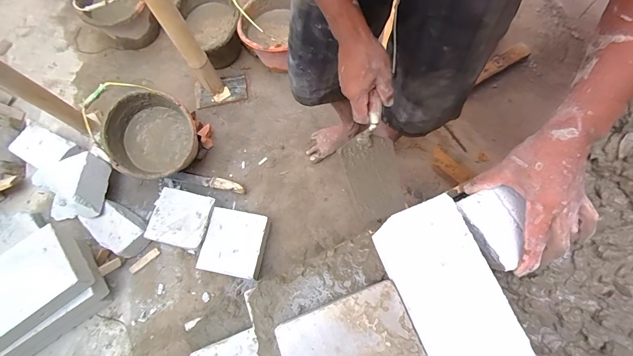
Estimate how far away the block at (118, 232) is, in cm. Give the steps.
Edge pixels: (104, 201), (148, 244)
Real size ≈ 20.4 cm
Size in pixels = √((148 − 104)² + (244 − 201)²) = 62 px
Focal length ≈ 320 px
Depth = focal length × real size ÷ size in pixels = 320 × 20.4 ÷ 62 = 105.3 cm
